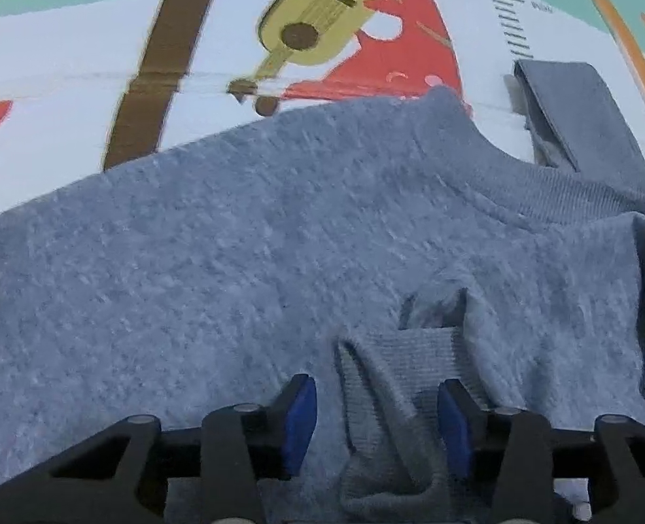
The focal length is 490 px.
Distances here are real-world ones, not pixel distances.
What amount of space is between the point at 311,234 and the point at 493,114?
157 millimetres

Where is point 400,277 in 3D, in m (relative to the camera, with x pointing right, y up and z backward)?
(0.034, -0.007, -0.207)

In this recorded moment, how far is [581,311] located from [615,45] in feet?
1.03

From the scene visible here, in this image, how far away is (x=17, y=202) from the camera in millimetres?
209

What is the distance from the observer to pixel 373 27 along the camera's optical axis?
304 millimetres

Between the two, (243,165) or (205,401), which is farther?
(243,165)

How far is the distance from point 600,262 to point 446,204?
0.08 meters

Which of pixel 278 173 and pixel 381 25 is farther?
pixel 381 25

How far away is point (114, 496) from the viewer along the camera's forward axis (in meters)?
0.06

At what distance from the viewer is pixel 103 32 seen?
27.1 centimetres

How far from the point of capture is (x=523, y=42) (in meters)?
0.33

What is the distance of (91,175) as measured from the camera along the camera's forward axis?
207 mm

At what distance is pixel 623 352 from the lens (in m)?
0.20

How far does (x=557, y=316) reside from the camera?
197 mm

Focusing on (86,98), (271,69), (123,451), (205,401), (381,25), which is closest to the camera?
(123,451)

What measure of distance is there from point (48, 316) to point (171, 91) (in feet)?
0.46

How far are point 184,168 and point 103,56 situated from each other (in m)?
0.12

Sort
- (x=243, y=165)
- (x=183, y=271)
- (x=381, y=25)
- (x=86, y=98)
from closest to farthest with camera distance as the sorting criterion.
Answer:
(x=183, y=271)
(x=243, y=165)
(x=86, y=98)
(x=381, y=25)

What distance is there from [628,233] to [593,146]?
0.06 meters

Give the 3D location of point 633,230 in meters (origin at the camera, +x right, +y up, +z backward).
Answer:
(0.154, 0.015, -0.203)

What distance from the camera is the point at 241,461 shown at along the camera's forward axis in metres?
0.08

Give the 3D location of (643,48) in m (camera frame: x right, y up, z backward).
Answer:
(0.310, 0.212, -0.362)

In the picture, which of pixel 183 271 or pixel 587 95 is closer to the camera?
pixel 183 271
